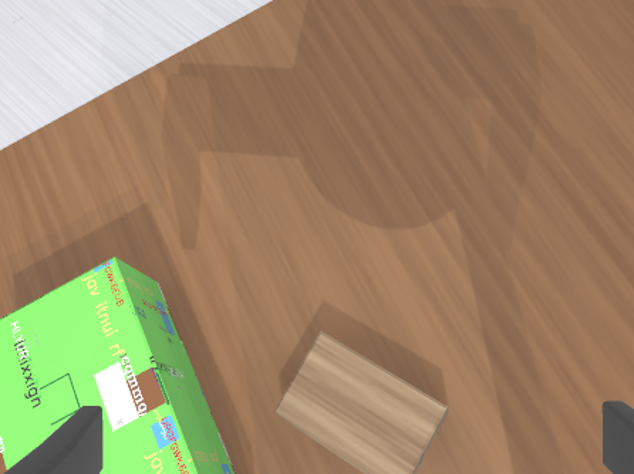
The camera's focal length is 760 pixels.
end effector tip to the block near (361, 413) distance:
6.1 centimeters
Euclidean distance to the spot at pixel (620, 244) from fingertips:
11.9 centimeters
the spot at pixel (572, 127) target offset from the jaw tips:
right: 7.7 centimeters / up: 6.4 centimeters / forward: 9.5 centimeters
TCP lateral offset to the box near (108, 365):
left: 6.3 centimeters
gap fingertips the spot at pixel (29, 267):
15.7 centimeters
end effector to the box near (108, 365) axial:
5.8 centimeters
